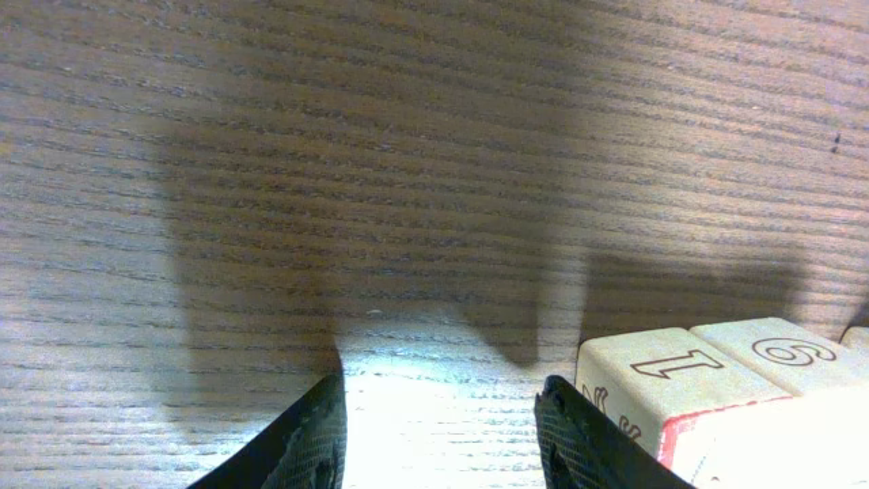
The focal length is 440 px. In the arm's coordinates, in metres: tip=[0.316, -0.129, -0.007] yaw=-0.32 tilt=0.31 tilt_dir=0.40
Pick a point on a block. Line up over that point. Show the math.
Block: pixel (671, 389)
Where the gripper would land: (428, 388)
Error right in the picture ≈ 0.044 m
Error up in the picture ≈ 0.007 m
Picture right, in the arm's axes = (cos(yaw), sin(yaw)) = (cos(-0.32), sin(-0.32)) = (0.949, -0.315)
Picture up, in the arm's axes = (-sin(yaw), cos(yaw)) = (0.315, 0.949)
Move = error right × picture right + error up × picture up = 0.044 × (0.949, -0.315) + 0.007 × (0.315, 0.949) = (0.044, -0.007) m
Target = tip + move = (0.316, -0.129) + (0.044, -0.007) = (0.360, -0.136) m
Length of the move = √(0.044² + (-0.007)²) = 0.045 m
Lined up already (within 0.02 m)? 0.045 ≥ 0.02, so no
